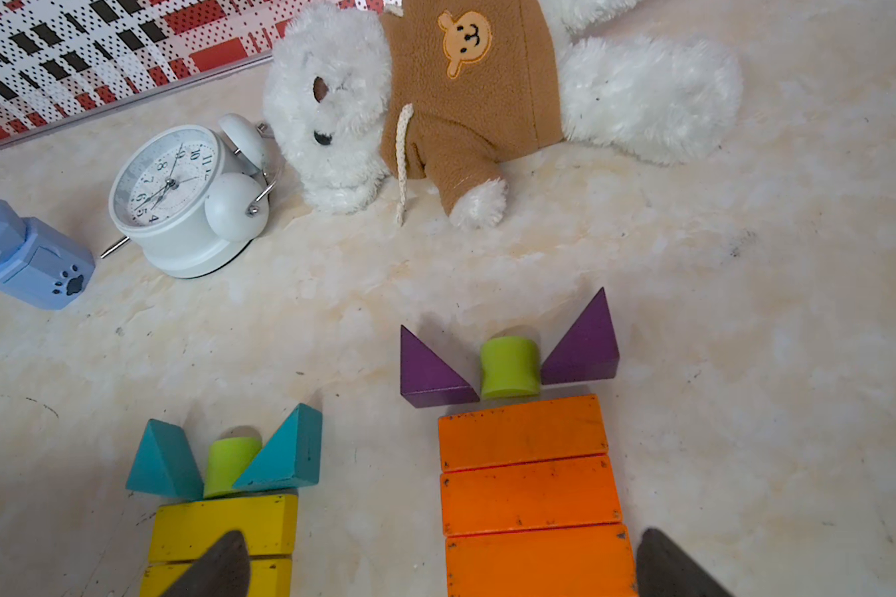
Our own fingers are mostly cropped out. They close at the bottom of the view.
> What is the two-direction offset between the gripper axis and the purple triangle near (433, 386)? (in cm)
The alignment correction needed for the purple triangle near (433, 386) in the end effector's frame is 0.2 centimeters to the left and 6.2 centimeters down.
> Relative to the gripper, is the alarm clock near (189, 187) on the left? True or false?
True.
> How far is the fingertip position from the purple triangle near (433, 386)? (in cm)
The separation between the fingertips and the purple triangle near (433, 386) measures 15.7 centimeters.
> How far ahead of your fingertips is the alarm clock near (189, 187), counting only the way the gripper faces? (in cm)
To be level with the alarm clock near (189, 187), the gripper must still advance 29.4 centimeters.
